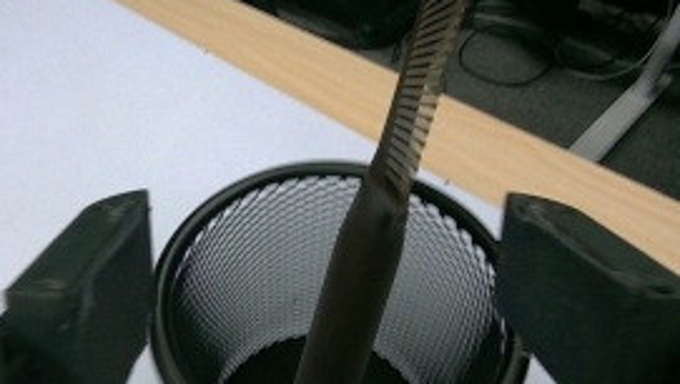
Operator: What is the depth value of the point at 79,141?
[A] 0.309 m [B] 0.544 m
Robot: A
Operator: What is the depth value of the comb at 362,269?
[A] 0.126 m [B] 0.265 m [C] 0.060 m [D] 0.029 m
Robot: A
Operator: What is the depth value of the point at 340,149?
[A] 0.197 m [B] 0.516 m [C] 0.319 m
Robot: C
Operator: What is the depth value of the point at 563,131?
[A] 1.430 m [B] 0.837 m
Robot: A
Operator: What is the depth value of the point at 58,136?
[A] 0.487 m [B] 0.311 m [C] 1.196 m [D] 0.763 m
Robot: B
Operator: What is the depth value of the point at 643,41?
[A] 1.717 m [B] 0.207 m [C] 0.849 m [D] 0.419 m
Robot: A
